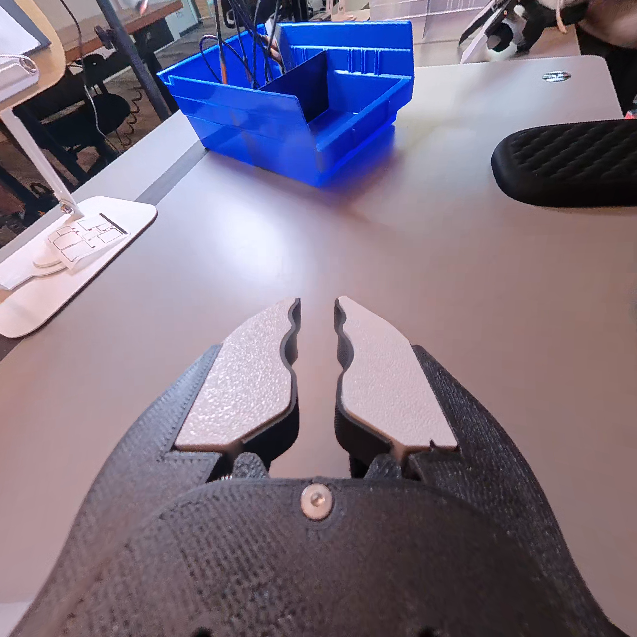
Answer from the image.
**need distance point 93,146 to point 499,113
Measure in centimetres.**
roughly 236.2 cm

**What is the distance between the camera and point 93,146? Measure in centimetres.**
I'd estimate 175.0 cm.

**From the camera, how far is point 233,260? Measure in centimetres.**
Somewhere near 30.1 cm.

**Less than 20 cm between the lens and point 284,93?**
no

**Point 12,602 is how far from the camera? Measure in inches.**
Maybe 6.5 in.

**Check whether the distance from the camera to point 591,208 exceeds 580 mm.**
no

